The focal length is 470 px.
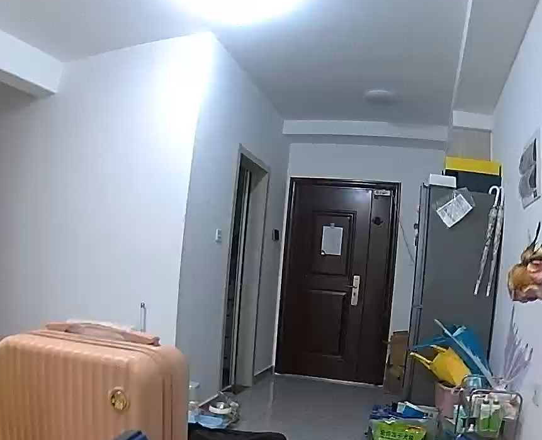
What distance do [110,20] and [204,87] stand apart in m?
0.844

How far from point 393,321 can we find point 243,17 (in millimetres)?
3239

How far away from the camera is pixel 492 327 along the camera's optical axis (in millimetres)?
2737

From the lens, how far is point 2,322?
326.6cm

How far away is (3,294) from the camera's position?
3293 millimetres

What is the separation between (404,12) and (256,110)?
176.6 cm

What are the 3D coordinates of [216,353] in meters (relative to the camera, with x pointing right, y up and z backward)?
(-0.431, -1.018, -3.502)

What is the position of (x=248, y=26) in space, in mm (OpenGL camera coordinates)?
(-169, 1335, -3018)

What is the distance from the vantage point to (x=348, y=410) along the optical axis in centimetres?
358.5

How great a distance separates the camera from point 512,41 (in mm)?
2335

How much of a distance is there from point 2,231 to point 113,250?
118.2 centimetres

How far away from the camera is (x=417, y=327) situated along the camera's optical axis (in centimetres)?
290.5

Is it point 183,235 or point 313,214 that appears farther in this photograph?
point 313,214

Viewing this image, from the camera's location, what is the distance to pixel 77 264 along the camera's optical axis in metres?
3.103

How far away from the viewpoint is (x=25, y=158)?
134.07 inches

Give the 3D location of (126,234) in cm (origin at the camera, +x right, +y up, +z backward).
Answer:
(-95.3, -6.9, -301.8)

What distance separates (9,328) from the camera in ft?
10.620

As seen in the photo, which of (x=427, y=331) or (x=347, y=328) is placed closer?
(x=427, y=331)

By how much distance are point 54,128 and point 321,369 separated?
348.2cm

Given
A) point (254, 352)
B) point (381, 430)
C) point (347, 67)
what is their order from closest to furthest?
point (381, 430) → point (347, 67) → point (254, 352)

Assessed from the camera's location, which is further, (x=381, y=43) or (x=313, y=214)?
(x=313, y=214)

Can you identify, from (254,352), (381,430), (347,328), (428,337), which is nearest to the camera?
(381,430)

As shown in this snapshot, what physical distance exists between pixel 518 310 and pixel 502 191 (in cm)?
96.2
